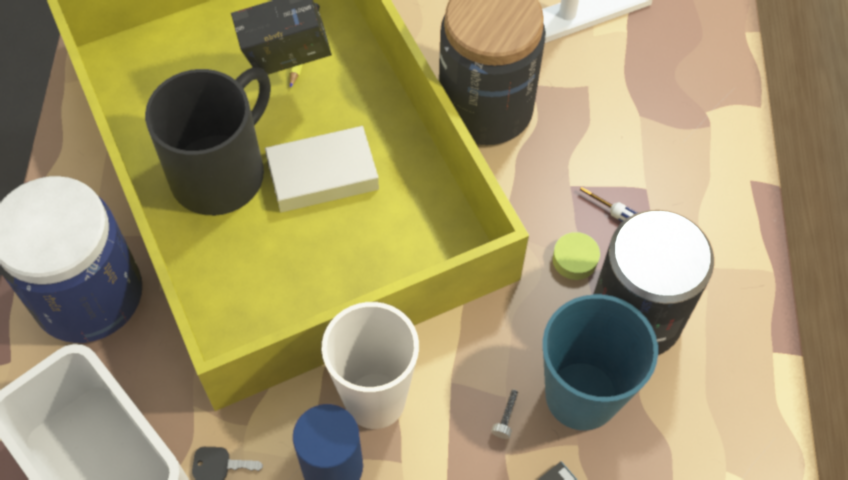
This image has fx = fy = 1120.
> How far away does the jar seen at (492, 64) sit from the point where this was shot? Give it in millimetres.
approximately 855 mm
> Give an estimate of the distance between the cup seen at (371, 360) and the jar seen at (492, 64). Give it in millimetres.
approximately 243 mm
> please estimate depth for the cap seen at (576, 256)
Give it in millimetres.
approximately 891 mm
> Report the depth difference of the spot at (237, 48) with respect to the cup seen at (371, 360). Give it in millimetres.
approximately 165 mm
> Distance, the spot at (188, 43) to the cap seen at (576, 256)? Give it in millimetres.
approximately 398 mm
> Find the depth of the spot at (73, 366). Give it in millimetres.
approximately 804 mm
> Which sits further from the lens, the spot at (188, 43) or the spot at (483, 37)?
the spot at (188, 43)
> Report the depth value at the spot at (683, 224). Give it in millimetres.
approximately 794 mm
